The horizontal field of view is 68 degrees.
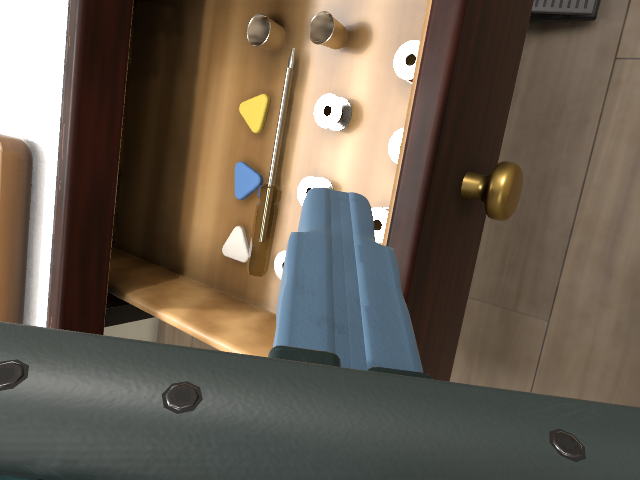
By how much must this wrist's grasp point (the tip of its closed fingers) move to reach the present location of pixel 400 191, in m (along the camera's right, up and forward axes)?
(0.028, 0.012, 0.037)

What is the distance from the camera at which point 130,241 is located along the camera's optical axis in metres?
0.43

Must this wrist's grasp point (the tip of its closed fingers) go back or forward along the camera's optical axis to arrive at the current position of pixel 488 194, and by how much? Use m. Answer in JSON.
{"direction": "forward", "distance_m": 0.047}

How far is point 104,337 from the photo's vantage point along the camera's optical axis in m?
0.06

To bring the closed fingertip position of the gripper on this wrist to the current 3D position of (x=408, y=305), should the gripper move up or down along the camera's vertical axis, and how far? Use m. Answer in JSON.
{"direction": "down", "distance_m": 0.034}

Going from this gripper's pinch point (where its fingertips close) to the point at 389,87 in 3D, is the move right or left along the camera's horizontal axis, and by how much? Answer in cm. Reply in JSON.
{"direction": "right", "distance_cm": 3.6}

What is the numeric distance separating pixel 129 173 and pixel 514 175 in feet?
1.11

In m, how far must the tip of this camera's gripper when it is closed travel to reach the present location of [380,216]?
0.12

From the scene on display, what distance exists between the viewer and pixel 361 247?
0.389ft

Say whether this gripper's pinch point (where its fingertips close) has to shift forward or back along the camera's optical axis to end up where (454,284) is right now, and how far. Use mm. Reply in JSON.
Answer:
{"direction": "forward", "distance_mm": 84}

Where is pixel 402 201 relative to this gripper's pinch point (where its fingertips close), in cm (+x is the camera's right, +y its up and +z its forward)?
(2.9, 0.8, 3.6)

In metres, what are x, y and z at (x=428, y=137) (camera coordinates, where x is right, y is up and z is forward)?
(0.042, 0.039, 0.181)

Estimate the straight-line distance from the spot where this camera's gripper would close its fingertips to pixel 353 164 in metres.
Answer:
0.14

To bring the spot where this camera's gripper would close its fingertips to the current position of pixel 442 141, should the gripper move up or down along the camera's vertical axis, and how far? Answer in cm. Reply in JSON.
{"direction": "up", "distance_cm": 3.1}

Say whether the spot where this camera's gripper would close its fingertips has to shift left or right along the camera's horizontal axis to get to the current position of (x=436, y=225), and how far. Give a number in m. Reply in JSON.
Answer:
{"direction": "right", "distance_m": 0.045}

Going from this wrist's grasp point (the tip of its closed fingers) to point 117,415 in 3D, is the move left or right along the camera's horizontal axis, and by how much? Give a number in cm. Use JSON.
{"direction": "left", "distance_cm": 2.7}

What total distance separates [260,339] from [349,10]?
0.20 meters

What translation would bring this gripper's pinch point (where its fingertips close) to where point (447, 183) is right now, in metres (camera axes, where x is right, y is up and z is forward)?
(0.049, 0.016, 0.045)

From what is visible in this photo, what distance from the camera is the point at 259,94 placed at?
1.079ft
